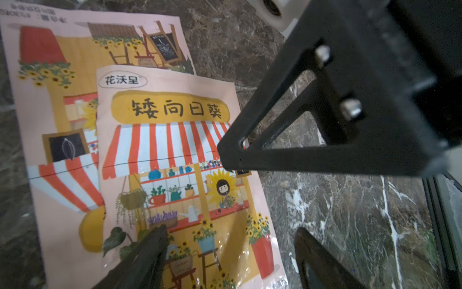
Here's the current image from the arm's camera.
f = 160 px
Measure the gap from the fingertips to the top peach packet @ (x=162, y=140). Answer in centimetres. The top peach packet @ (x=162, y=140) is 7.4 cm away.
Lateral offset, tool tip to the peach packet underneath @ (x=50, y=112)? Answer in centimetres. Best guess: 10.7 cm to the left.
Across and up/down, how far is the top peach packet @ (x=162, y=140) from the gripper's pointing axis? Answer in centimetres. In the gripper's own frame, pointing the fingers straight at the top peach packet @ (x=162, y=140) calls for a shift of 4.8 cm to the left and 3.8 cm up.
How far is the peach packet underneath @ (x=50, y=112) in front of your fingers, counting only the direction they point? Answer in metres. Still 0.032 m.
